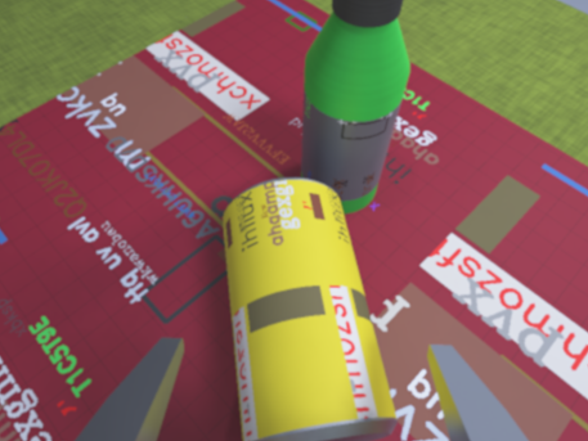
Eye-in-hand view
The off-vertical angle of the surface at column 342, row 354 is 69 deg.
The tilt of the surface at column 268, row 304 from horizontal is 27 deg.
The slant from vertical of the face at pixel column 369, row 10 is 0 deg.
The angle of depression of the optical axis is 58 deg.
